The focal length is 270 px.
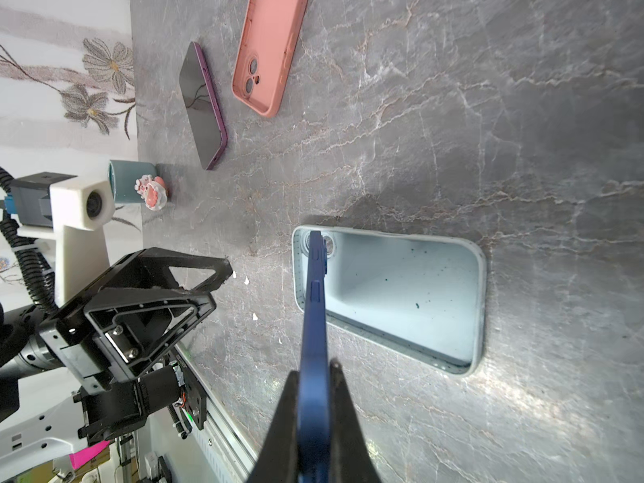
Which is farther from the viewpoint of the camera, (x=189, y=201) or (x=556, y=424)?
(x=189, y=201)

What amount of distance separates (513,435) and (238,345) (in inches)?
11.86

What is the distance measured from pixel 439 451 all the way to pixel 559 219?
0.494 feet

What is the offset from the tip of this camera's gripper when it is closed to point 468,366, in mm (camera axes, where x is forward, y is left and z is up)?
(67, -88, -20)

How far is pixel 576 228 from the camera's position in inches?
4.90

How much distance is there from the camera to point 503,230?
0.471ft

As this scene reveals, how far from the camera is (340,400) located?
79 mm

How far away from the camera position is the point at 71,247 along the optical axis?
19.3cm

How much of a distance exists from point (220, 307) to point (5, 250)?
526 millimetres

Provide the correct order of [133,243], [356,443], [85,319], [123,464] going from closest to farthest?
1. [356,443]
2. [85,319]
3. [133,243]
4. [123,464]

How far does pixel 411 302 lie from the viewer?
0.601ft

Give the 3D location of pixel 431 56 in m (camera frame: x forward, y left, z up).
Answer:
(0.157, -0.063, 0.100)

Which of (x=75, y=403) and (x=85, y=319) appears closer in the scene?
(x=85, y=319)

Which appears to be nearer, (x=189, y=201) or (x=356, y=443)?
(x=356, y=443)

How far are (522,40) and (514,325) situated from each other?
13.0 centimetres

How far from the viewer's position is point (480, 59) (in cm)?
14.1

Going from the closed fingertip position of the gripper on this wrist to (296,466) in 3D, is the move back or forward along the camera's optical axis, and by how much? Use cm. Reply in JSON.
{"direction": "back", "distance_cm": 3.2}

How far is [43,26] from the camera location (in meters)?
0.51

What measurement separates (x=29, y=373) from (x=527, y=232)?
1.226ft

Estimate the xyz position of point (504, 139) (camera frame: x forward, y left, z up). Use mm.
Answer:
(138, -91, 48)

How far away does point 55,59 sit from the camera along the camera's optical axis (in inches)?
20.81

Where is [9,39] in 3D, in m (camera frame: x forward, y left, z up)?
(0.483, 0.586, 0.354)

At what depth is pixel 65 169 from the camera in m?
0.58

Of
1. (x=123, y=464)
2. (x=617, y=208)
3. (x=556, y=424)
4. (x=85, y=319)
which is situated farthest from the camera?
(x=123, y=464)

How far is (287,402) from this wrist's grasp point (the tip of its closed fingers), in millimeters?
20

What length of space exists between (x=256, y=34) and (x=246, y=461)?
1.602ft

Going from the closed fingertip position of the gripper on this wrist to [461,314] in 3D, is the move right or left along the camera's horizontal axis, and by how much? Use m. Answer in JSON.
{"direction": "right", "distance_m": 0.085}
